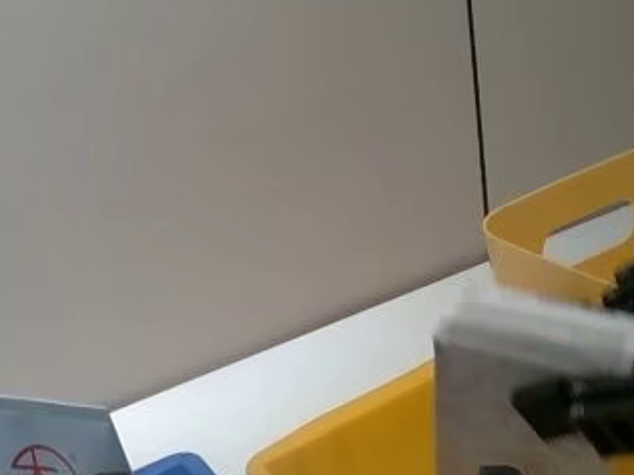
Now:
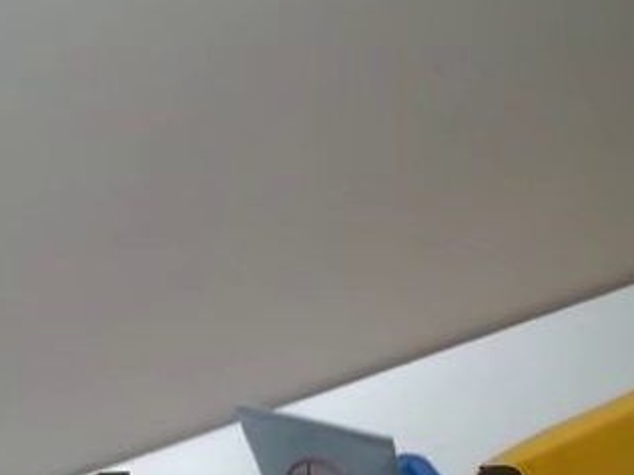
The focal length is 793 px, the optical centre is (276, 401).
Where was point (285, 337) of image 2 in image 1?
[71, 349]
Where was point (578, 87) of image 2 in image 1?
[349, 89]
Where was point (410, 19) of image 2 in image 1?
[170, 15]
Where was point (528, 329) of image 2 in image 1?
[327, 333]
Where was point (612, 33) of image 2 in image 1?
[376, 37]
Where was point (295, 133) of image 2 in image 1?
[59, 130]
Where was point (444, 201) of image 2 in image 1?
[226, 203]
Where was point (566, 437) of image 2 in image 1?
[341, 423]
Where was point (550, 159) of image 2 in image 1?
[330, 161]
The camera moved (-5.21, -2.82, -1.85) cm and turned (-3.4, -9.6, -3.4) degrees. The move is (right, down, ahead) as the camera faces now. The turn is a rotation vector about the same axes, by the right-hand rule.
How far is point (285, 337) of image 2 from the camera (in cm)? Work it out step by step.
In image 1: (71, 349)
Lens distortion: small
With the camera's turn undone = (71, 349) rotated by (3.4, 9.6, 3.4) degrees = (212, 296)
Parallax in x = 212 - 285 = -73 px
Pixels from centre = 212 - 276 = -64 px
Depth = (focal length * move right - pixels from centre * move ahead) / parallax = (793 * (-5.21) - (-64) * (-1.85)) / (-73) = (-4131.53 - 118.4) / (-73) = -4249.93 / (-73) = 58.2 cm
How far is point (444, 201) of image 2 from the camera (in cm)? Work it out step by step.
In image 1: (226, 203)
Lens distortion: small
With the camera's turn undone = (226, 203) rotated by (3.4, 9.6, 3.4) degrees = (373, 152)
Parallax in x = 373 - 444 = -71 px
Pixels from centre = 373 - 276 = 97 px
Depth = (focal length * move right - pixels from centre * move ahead) / parallax = (793 * (-5.21) - 97 * (-1.85)) / (-71) = (-4131.53 - (-179.45)) / (-71) = -3952.08 / (-71) = 55.7 cm
